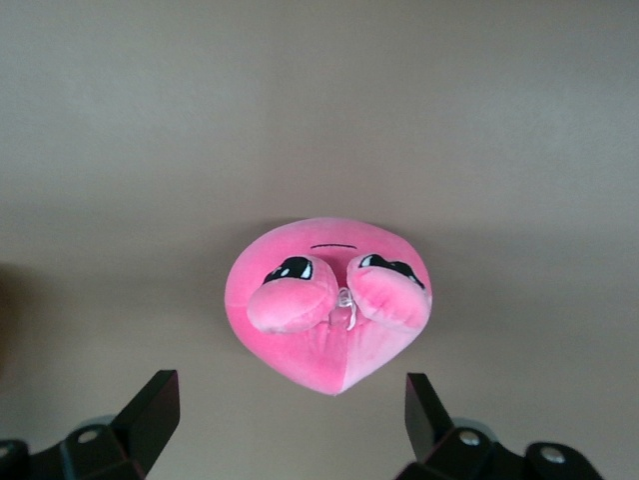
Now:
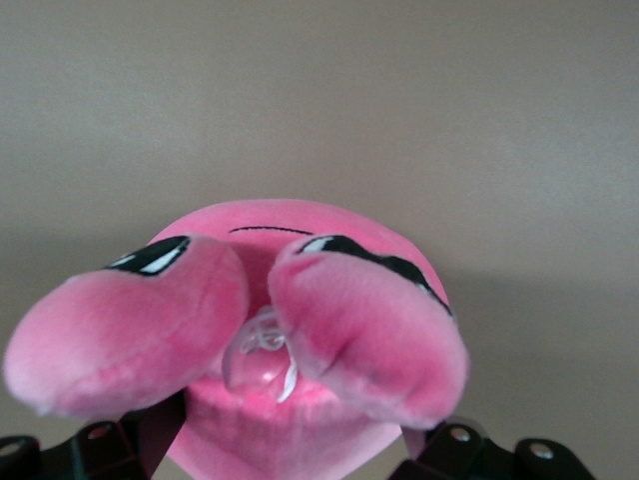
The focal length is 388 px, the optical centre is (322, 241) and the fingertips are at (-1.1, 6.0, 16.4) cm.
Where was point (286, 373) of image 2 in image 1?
[350, 317]
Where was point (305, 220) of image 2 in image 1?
[348, 238]
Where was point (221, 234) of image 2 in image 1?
[307, 249]
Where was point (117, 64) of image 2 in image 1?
[202, 123]
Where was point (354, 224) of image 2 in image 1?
[374, 236]
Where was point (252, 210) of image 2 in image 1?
[318, 233]
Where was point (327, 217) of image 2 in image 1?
[359, 234]
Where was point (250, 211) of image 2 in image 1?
[317, 234]
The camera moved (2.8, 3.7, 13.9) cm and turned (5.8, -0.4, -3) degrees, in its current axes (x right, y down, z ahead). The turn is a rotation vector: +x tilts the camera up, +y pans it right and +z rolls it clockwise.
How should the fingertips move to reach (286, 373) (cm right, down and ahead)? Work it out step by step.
In image 1: (350, 317)
Lens distortion: small
Without the rotation = (350, 317) rotated by (-5.8, 0.4, 3) degrees = (348, 360)
Parallax in x = 348 − 286 = 62 px
Pixels from centre = 348 − 322 = 26 px
Depth = (focal length × move right − pixels from centre × move ahead) ÷ parallax = (388 × 2.8 − 26 × 13.9) ÷ 62 = (1086.4 − 361.4) ÷ 62 = 725 ÷ 62 = 11.7 cm
Right of the camera = (x − centre x) × depth ÷ focal length = (286 − 322) × 11.7 ÷ 388 = -1.1 cm
Down from the camera = (y − centre y) × depth ÷ focal length = (373 − 241) × 11.7 ÷ 388 = 4.0 cm
From the fingertips = (right, down, depth) − fingertips = (-1.1, 4.0, 11.7) − (-1.1, 6.0, 16.4) = (0.0, -2.0, -4.7) cm
Would closing now pinch that exact spot? no
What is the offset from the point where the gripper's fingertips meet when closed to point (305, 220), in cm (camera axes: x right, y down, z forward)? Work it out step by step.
In image 1: (348, 238)
Lens distortion: small
Without the rotation = (348, 238) rotated by (-5.8, 0.4, 3) degrees = (350, 279)
Parallax in y = 279 − 220 = 59 px
Pixels from centre = 279 − 241 = 38 px
Depth = (focal length × move down − pixels from centre × move ahead) ÷ parallax = (388 × 3.7 − 38 × 13.9) ÷ 59 = (1435.6 − 528.2) ÷ 59 = 907.4 ÷ 59 = 15.4 cm
Right of the camera = (x − centre x) × depth ÷ focal length = (305 − 322) × 15.4 ÷ 388 = -0.7 cm
Down from the camera = (y − centre y) × depth ÷ focal length = (220 − 241) × 15.4 ÷ 388 = -0.8 cm
From the fingertips = (right, down, depth) − fingertips = (-0.7, -0.8, 15.4) − (-1.1, 6.0, 16.4) = (0.4, -6.8, -1.0) cm
Would closing now pinch that exact spot? no
